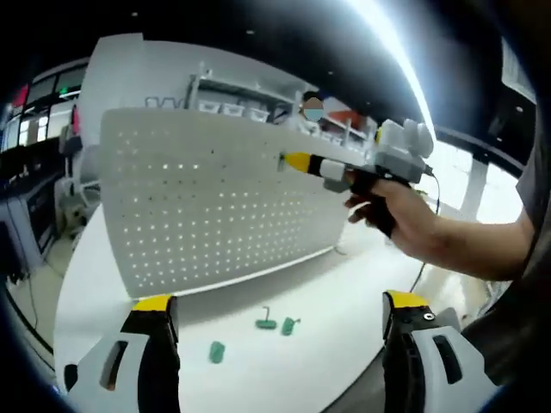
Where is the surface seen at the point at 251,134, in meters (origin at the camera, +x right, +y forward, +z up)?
(-0.048, 0.310, 0.137)

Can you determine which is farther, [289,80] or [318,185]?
[289,80]

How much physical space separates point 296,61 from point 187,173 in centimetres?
322.0

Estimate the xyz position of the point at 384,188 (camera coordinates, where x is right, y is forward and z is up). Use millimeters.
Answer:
(116, 175, 24)

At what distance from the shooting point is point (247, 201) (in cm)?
36.4

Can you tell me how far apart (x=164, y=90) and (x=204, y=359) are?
2.876 meters

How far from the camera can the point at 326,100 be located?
345.0cm

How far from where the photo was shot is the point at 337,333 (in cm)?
32.3

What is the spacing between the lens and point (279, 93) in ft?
9.360

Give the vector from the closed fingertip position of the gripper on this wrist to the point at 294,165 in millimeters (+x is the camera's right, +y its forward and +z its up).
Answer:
(23, 110, 109)

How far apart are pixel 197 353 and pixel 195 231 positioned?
0.230 metres

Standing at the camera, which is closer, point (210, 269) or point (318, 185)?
point (210, 269)

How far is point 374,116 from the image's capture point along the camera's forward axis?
154.87 inches

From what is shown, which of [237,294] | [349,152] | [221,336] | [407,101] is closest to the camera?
[221,336]

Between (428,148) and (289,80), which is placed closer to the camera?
(428,148)

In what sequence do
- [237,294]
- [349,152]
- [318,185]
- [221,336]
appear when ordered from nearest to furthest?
[221,336] → [237,294] → [318,185] → [349,152]

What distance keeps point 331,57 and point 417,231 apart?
3110 mm

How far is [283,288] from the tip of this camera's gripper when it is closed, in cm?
35.6

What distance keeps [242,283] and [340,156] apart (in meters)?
0.444

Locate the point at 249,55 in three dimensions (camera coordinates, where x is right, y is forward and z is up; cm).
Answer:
(-47.8, 219.4, 257.1)

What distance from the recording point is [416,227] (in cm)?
15.0

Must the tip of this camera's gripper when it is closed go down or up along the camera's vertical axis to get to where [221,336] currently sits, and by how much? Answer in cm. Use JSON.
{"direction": "down", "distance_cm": 19.0}

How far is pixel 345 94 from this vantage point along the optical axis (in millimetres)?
3202

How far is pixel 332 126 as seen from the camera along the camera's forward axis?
11.522ft

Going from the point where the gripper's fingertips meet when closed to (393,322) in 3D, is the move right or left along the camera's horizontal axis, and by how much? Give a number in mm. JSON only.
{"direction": "right", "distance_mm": 60}

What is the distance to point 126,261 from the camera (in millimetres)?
241

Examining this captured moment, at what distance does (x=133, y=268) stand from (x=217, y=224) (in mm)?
199
